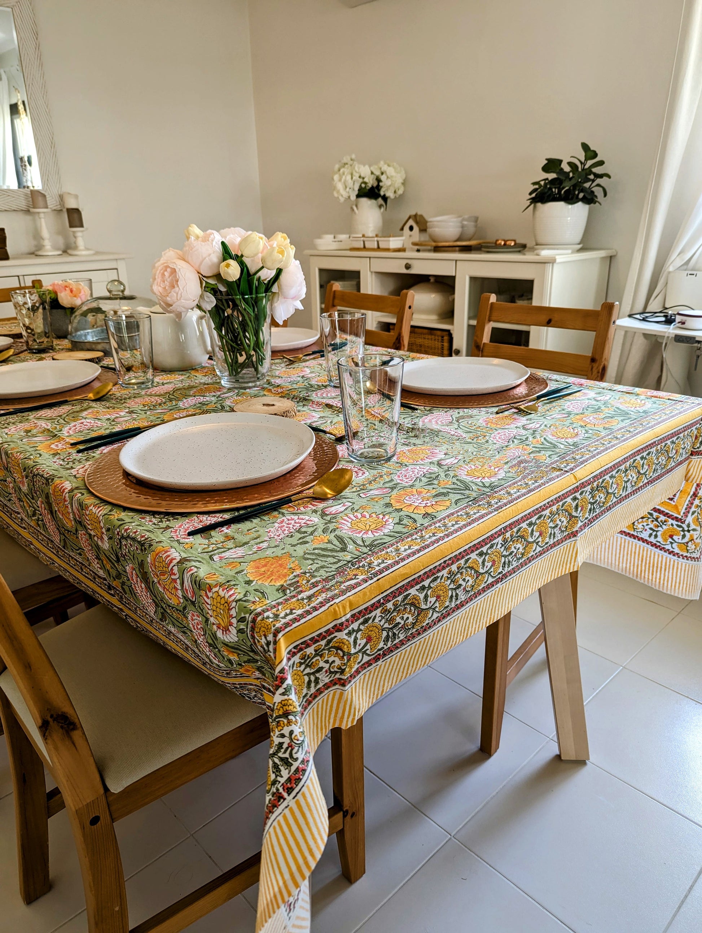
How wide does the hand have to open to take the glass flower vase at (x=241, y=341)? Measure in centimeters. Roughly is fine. 10 cm.
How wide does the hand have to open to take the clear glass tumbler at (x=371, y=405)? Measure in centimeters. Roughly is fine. 7 cm.
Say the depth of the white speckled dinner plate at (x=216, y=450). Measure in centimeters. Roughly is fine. 112 cm.
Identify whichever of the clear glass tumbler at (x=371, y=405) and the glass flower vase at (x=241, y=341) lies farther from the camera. The glass flower vase.
